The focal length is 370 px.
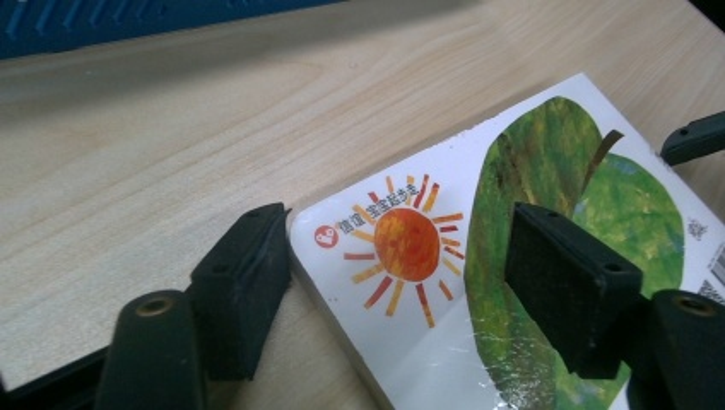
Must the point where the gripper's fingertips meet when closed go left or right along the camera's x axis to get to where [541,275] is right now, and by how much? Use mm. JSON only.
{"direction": "right", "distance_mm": 31}

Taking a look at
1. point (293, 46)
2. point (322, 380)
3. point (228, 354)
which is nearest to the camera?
point (228, 354)

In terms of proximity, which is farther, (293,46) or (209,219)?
(293,46)

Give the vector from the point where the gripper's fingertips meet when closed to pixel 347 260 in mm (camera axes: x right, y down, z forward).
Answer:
(-14, 9, -3)

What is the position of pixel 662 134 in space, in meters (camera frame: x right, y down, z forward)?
(0.188, -0.045, 0.230)

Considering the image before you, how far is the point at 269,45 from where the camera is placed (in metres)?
0.14

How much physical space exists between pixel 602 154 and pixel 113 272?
188mm

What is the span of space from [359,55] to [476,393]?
13.5 centimetres

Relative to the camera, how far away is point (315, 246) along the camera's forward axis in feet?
0.35

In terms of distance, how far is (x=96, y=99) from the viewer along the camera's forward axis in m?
0.11

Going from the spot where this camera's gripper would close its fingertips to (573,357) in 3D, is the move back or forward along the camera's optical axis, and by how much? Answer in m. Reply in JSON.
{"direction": "back", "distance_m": 0.040}

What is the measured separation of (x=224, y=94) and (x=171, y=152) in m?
0.03

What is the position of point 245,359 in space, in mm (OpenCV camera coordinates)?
(-21, 28, 67)

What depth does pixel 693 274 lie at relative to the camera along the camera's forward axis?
0.487 ft

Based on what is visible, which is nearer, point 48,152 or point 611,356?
point 611,356

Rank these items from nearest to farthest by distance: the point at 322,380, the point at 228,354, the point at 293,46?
the point at 228,354, the point at 322,380, the point at 293,46

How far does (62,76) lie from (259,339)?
0.10 meters

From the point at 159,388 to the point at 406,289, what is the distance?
76mm

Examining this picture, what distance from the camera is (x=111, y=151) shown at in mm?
104

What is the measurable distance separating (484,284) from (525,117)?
0.283ft

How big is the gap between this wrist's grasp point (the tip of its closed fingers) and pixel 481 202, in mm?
34

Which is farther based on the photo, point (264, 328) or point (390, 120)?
point (390, 120)

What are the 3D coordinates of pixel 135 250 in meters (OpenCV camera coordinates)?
(-0.059, 0.012, 0.096)

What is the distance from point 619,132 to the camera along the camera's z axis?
17.6 centimetres

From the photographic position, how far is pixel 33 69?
4.18 inches

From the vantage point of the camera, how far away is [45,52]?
10.8 centimetres

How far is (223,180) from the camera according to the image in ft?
0.37
